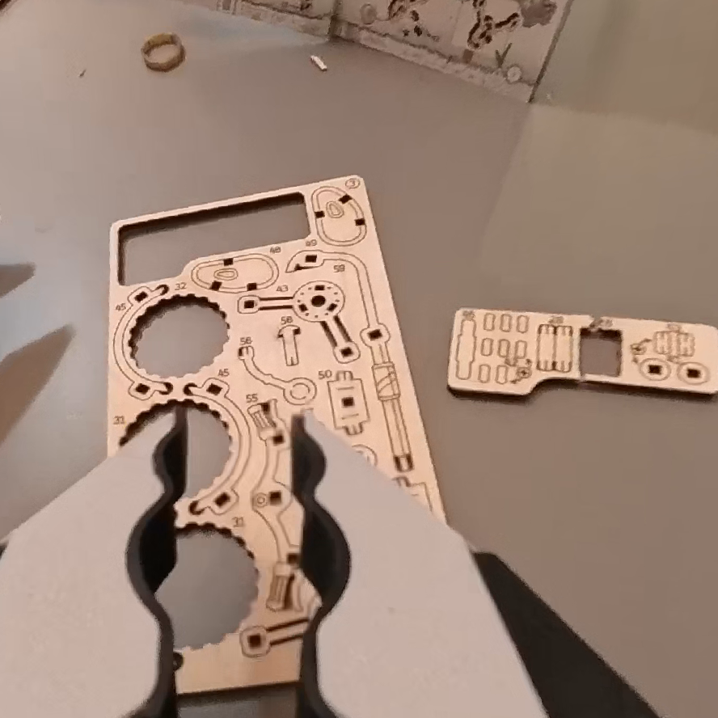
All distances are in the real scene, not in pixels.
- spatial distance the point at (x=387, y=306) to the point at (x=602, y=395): 65mm
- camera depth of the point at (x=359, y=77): 280mm
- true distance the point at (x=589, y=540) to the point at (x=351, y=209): 131mm
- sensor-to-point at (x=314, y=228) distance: 231mm
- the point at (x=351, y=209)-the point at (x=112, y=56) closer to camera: the point at (x=351, y=209)
